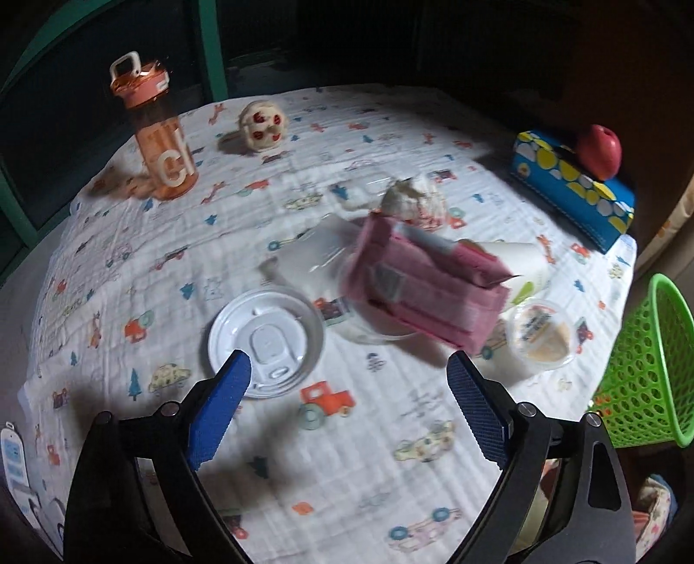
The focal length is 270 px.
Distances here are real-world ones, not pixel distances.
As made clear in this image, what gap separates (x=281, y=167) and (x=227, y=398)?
13.59 inches

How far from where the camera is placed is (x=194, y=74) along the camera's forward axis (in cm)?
36.1

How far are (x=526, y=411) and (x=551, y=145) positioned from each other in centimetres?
42.9

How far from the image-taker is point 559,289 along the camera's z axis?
0.237 metres

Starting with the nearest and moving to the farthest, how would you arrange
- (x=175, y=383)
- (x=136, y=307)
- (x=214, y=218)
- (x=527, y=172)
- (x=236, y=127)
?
(x=175, y=383) → (x=136, y=307) → (x=214, y=218) → (x=527, y=172) → (x=236, y=127)

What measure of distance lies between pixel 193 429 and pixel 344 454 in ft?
0.435

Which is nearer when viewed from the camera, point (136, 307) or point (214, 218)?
point (136, 307)

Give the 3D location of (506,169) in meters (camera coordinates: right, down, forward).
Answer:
(0.277, -0.194, 0.381)

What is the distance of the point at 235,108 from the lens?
44.6cm

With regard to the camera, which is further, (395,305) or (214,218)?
(214,218)

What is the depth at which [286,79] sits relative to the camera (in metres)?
0.490

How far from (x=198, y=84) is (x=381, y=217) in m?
0.528

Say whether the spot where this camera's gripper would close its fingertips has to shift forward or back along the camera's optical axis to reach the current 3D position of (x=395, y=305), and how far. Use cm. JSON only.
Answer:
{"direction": "forward", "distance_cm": 7.1}

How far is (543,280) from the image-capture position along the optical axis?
0.201m

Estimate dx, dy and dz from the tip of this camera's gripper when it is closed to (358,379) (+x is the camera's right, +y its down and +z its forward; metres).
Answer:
(0.007, 0.041, 0.064)

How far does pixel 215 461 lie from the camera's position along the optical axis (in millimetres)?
149

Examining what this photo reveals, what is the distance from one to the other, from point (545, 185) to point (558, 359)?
0.992 feet

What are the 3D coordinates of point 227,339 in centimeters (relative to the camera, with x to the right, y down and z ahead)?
(-10.4, 5.1, 20.8)

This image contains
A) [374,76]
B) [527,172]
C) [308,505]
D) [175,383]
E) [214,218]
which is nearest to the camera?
[308,505]

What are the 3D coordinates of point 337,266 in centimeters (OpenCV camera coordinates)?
(-1.0, -1.2, 23.7)

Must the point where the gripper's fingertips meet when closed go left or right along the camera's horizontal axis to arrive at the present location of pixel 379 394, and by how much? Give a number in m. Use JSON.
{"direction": "right", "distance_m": 0.023}

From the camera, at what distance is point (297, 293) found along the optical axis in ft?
0.780

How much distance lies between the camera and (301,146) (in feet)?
1.298

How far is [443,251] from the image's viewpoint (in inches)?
7.11

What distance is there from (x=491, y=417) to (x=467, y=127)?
0.602 metres

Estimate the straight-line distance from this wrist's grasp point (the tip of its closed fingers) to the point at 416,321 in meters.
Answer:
0.081

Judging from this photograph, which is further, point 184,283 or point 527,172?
point 527,172
